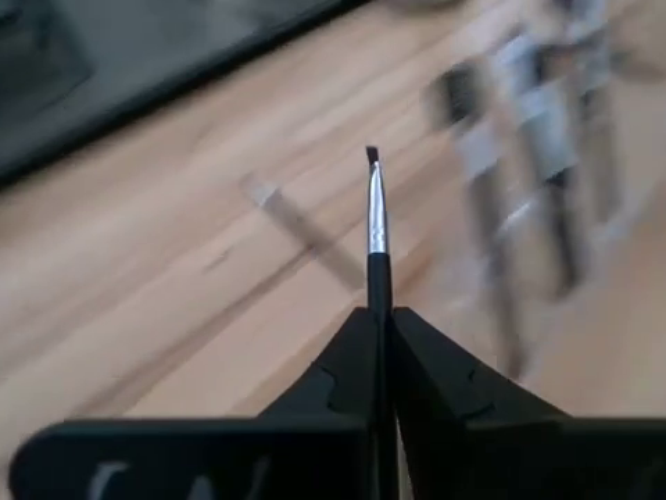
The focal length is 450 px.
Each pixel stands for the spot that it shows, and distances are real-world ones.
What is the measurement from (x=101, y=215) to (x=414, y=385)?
0.326 m

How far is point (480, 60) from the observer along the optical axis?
428 millimetres

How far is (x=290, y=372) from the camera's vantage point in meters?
0.243

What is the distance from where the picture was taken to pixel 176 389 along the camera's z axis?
244mm

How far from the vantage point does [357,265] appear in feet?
0.935

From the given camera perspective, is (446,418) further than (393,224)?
No

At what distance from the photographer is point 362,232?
11.92 inches

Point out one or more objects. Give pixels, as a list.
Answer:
- thin dark makeup brush (378, 243)

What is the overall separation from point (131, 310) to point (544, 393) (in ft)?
0.795

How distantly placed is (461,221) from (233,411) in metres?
0.184

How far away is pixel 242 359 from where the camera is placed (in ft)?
0.828

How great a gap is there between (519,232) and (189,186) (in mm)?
244

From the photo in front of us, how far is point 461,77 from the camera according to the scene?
1.357 feet

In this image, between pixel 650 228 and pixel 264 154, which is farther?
pixel 264 154

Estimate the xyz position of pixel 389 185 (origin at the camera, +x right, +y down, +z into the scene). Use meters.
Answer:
(0.041, -0.047, 0.329)

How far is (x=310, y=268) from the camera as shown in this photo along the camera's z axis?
0.288 meters

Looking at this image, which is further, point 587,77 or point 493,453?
point 587,77

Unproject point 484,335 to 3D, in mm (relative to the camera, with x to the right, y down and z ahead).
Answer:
(84, 47, 244)
